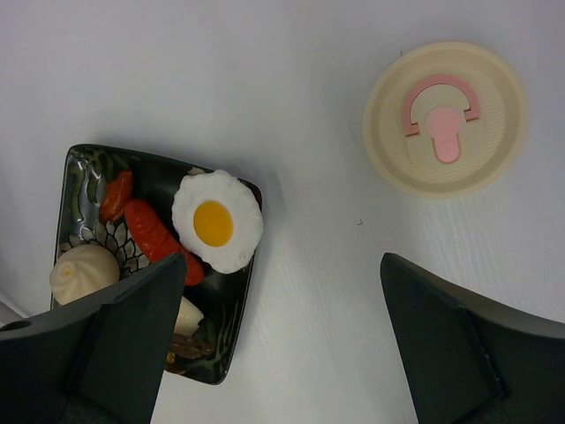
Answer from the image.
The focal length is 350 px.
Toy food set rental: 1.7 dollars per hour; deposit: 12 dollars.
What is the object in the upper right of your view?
It is a round cream-coloured lid-like object with a pink arch and tab in its middle.
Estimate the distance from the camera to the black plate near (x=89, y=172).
31.4 centimetres.
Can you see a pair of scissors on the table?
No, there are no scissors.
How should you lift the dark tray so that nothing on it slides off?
Keep it level and lift slowly.
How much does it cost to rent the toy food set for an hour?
1.7 dollars
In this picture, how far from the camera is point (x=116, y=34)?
Point (x=116, y=34) sits about 31.7 centimetres away.
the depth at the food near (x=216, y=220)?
I'd estimate 28.9 centimetres.
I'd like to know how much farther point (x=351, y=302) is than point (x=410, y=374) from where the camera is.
That's about 18.6 centimetres.
